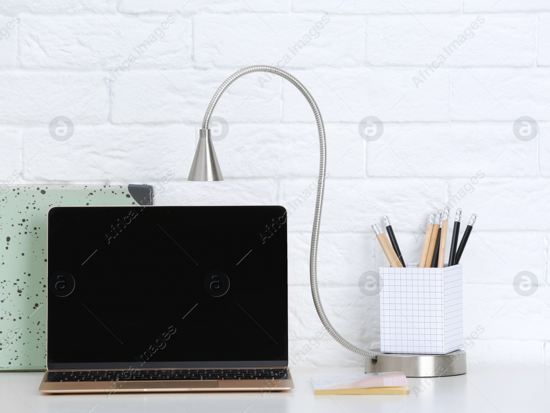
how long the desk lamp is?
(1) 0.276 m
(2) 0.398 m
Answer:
2
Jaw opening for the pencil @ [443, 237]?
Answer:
0.007 m
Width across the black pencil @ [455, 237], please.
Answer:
0.008 m
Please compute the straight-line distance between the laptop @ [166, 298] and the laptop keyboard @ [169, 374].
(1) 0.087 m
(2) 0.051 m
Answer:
1
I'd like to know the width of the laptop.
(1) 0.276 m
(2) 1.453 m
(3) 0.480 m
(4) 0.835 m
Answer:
1
